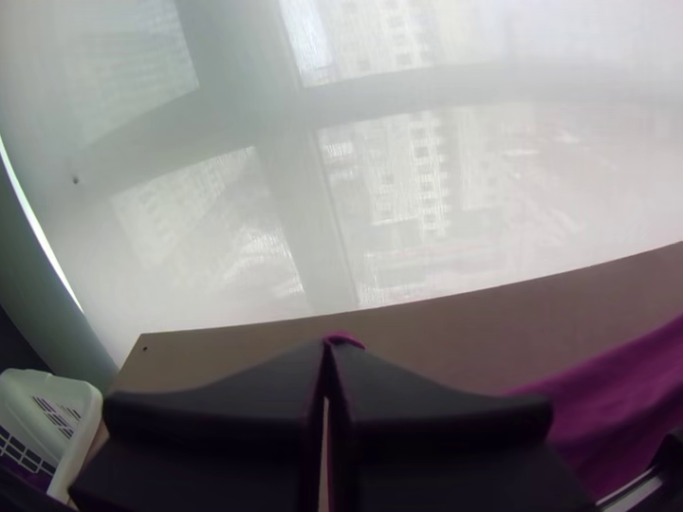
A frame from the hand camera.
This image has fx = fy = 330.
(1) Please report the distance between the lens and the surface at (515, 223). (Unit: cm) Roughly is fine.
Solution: 46
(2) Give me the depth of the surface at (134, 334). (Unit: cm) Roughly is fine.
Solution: 60
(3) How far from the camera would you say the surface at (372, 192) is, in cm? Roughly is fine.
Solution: 45
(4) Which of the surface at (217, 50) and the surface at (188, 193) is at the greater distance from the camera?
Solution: surface at (188, 193)
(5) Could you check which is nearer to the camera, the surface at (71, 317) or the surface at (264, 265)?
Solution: surface at (264, 265)
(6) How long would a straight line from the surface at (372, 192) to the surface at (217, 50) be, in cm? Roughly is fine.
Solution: 28
